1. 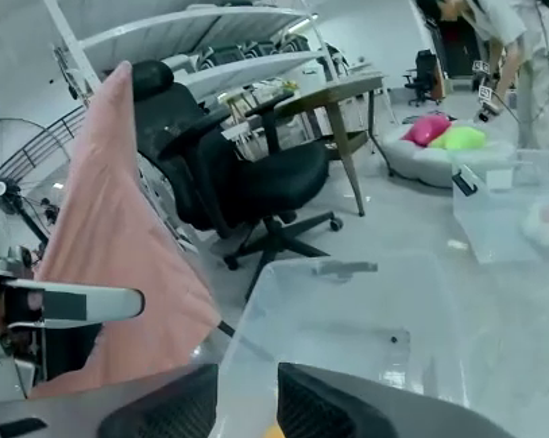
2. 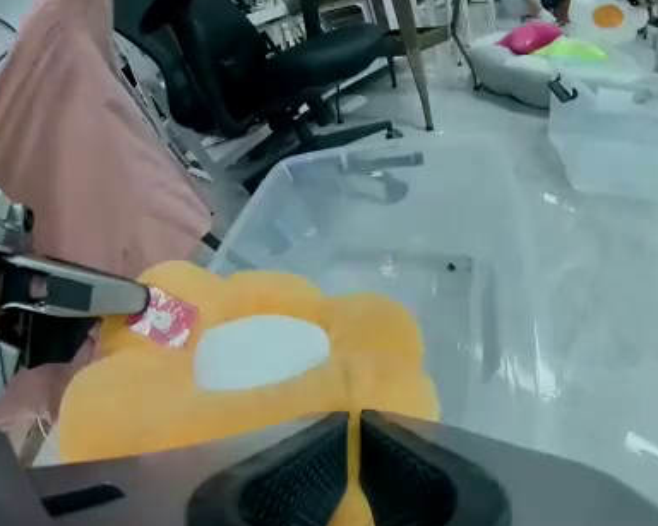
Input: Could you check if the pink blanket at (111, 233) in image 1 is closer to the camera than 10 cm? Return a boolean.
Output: false
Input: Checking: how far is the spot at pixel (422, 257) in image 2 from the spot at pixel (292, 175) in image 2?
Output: roughly 35.5 cm
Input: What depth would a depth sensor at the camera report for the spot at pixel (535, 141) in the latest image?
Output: roughly 74.3 cm
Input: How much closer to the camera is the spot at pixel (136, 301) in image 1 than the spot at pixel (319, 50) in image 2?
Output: 32.9 cm
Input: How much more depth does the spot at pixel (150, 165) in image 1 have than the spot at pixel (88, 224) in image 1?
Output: roughly 69.2 cm
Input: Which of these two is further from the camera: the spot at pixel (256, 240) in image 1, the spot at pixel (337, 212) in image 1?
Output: the spot at pixel (337, 212) in image 1
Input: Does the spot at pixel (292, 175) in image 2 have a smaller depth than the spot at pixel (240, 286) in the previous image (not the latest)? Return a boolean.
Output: true
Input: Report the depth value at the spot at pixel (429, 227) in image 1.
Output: roughly 87.8 cm
